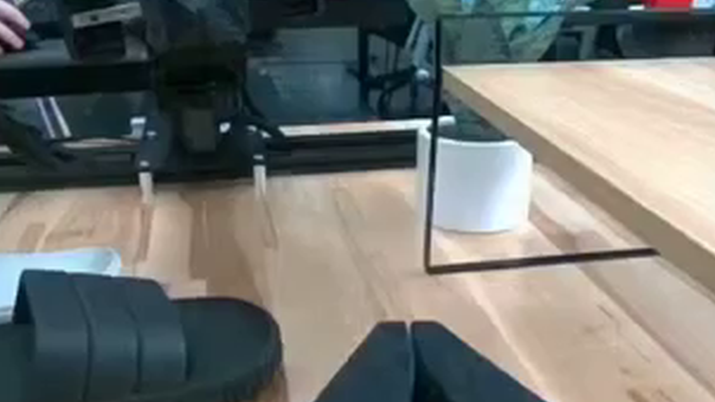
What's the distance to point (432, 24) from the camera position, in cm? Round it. 60 cm.
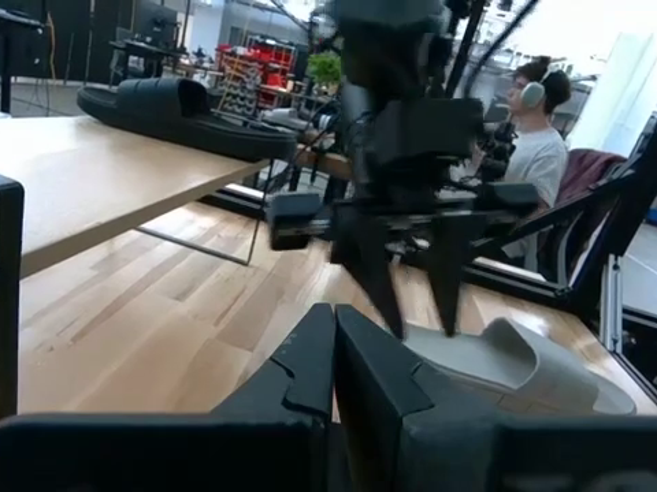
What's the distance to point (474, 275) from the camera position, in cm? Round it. 75 cm.
